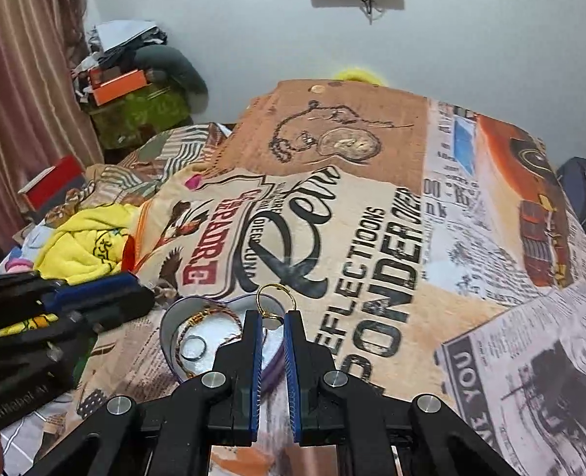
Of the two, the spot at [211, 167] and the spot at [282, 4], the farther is the spot at [282, 4].
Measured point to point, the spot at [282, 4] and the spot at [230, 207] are 1.294 m apart.
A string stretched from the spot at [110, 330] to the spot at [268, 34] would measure 1.542 m.
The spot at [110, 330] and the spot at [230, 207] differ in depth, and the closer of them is the spot at [110, 330].
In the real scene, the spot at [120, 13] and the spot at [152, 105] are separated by 0.850 m, point to point.
